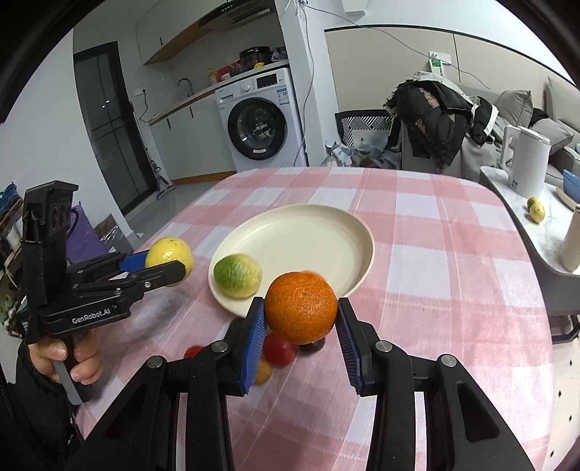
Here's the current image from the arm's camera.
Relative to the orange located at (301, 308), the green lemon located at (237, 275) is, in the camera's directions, 2.5 inches left, 0.1 inches up and 4.6 inches forward.
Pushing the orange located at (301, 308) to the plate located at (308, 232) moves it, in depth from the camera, farther
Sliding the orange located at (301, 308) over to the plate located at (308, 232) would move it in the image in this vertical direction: up.
